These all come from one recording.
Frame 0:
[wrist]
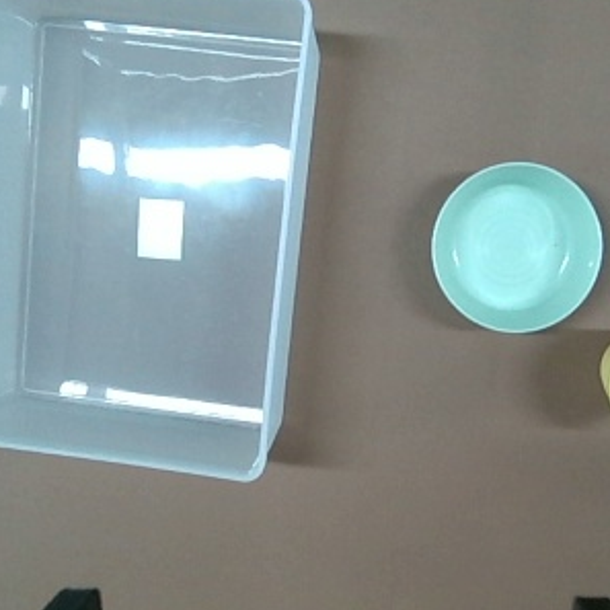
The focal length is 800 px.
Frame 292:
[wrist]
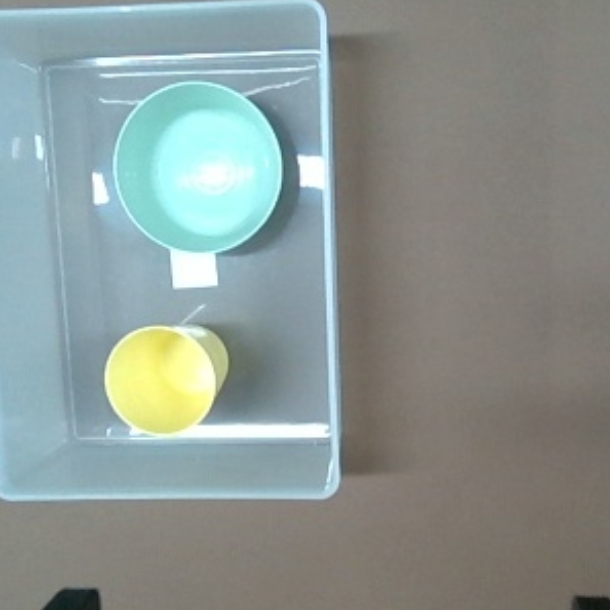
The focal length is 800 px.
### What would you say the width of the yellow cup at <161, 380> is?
3.2 inches

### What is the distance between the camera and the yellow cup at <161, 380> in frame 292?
22.5 inches

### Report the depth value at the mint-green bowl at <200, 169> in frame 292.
23.7 inches

